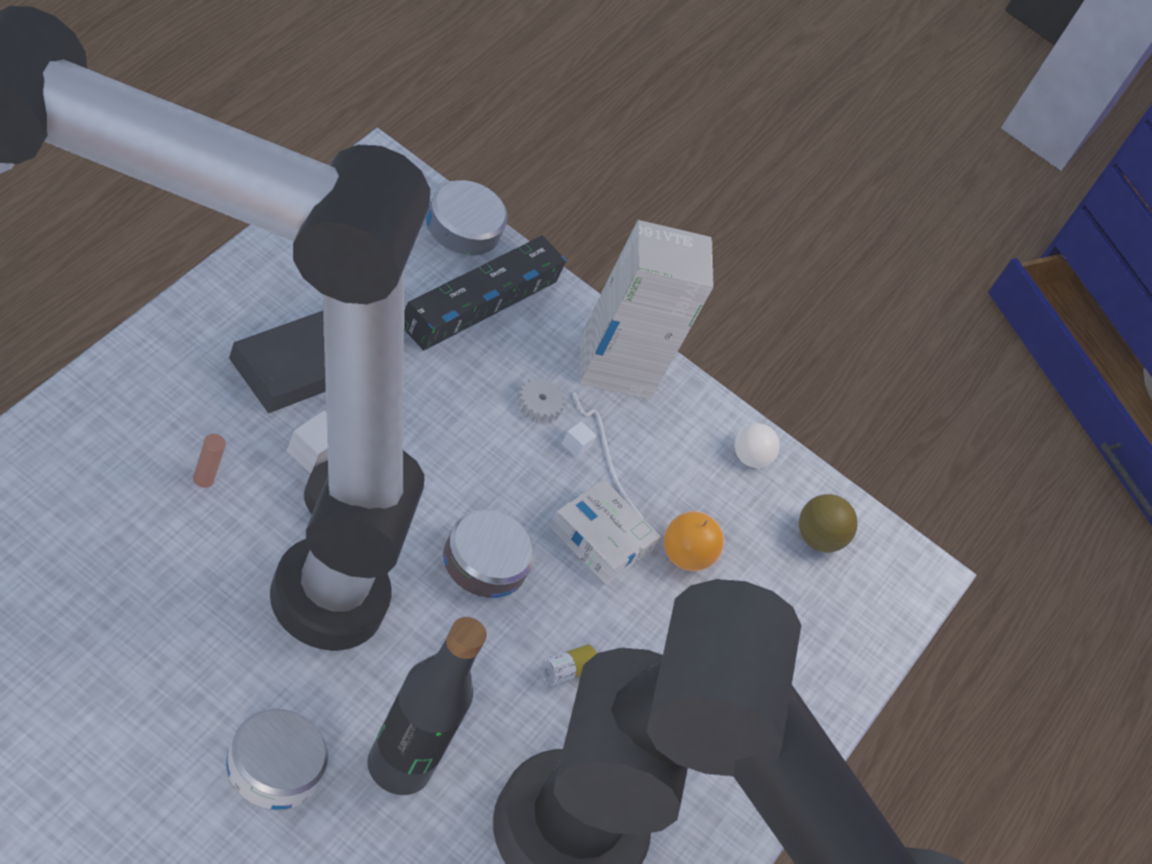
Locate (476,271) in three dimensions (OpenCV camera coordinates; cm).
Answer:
(-10.5, -17.0, 228.7)

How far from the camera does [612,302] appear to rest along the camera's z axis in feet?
7.30

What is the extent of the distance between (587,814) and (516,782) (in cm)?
13.3

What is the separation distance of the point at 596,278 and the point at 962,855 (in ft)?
3.45

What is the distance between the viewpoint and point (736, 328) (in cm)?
342.4

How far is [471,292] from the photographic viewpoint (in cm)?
226.7

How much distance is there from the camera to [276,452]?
2113 millimetres

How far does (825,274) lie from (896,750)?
2.906 ft

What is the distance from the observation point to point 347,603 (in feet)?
6.48

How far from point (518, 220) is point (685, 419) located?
117.2 cm

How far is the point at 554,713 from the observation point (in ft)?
6.67

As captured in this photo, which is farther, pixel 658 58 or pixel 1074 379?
pixel 658 58

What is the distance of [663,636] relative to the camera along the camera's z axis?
2.13 metres

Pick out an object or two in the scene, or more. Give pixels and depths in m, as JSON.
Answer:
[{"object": "ball", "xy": [756, 445], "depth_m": 2.261}]

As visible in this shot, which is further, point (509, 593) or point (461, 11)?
point (461, 11)

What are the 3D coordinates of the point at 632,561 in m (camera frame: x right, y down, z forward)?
(0.056, 0.128, 2.150)

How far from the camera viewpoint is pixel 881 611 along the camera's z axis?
2234mm

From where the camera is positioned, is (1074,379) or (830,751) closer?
(830,751)
